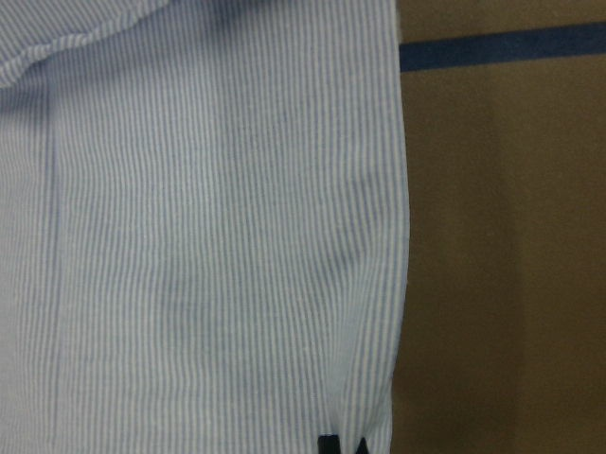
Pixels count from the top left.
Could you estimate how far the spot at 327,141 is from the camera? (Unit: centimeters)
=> 16.0
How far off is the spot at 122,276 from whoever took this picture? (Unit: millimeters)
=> 180
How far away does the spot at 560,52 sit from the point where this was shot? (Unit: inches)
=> 5.6
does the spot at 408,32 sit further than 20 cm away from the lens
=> No
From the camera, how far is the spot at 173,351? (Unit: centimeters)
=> 17.2
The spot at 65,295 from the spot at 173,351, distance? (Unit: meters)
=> 0.056
